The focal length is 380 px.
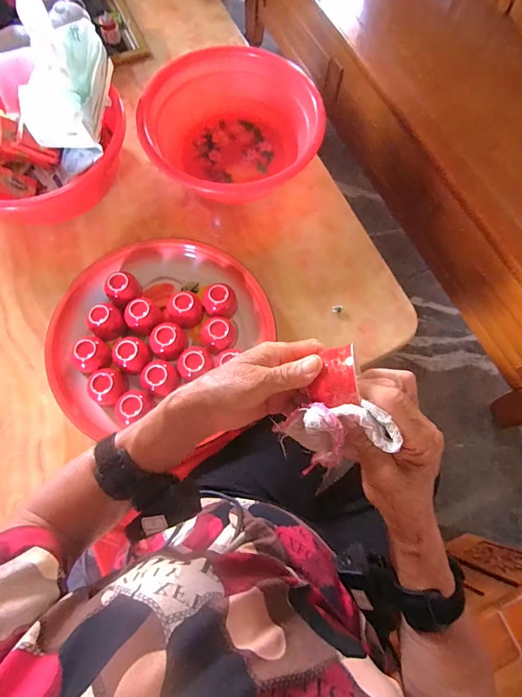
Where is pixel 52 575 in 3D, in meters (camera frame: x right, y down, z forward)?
(-0.154, 0.168, 0.284)

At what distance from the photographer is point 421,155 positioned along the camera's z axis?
109.0 centimetres

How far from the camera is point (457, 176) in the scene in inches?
38.34

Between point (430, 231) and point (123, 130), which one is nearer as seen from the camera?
point (123, 130)

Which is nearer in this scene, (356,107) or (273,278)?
(273,278)

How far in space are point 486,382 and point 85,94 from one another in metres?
1.25

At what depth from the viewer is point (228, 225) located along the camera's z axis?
690 mm

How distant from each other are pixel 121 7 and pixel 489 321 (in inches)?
45.92

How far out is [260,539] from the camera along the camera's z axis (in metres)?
0.40

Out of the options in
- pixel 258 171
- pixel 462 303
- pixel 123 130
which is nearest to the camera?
pixel 123 130

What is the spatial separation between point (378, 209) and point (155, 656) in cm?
137.7

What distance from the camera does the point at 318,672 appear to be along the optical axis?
0.24m

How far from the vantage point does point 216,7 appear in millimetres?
852

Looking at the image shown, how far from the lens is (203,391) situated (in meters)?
0.30

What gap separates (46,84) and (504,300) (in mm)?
1044

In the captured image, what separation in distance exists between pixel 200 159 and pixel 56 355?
431mm

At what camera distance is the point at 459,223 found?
1.01 metres

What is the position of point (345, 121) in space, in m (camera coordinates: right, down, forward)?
(0.285, -0.761, 1.290)

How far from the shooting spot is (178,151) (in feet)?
2.29

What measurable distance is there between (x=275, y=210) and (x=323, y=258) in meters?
0.13

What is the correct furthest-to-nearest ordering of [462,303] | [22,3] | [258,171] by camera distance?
[462,303]
[258,171]
[22,3]

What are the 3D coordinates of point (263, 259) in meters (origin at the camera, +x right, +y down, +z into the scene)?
(0.004, -0.157, 0.683)
